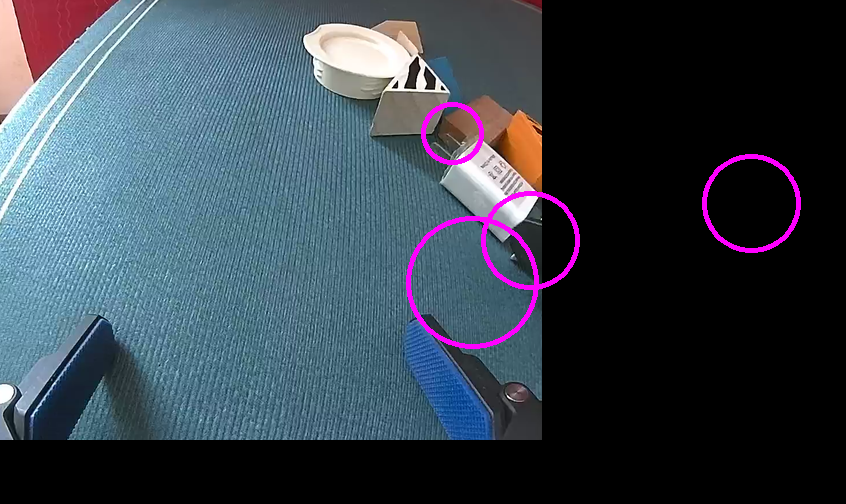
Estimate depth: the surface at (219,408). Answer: about 0.101 meters
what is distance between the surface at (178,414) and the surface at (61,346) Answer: about 0.042 meters
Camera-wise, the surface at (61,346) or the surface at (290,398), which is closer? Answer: the surface at (61,346)
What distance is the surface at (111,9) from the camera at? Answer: about 0.273 meters
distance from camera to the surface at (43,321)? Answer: about 0.111 meters
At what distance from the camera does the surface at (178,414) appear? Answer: about 0.098 meters
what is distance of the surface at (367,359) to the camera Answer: about 0.112 meters
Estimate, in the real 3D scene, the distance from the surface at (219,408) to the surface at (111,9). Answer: about 0.343 meters
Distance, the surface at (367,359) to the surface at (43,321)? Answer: about 0.119 meters
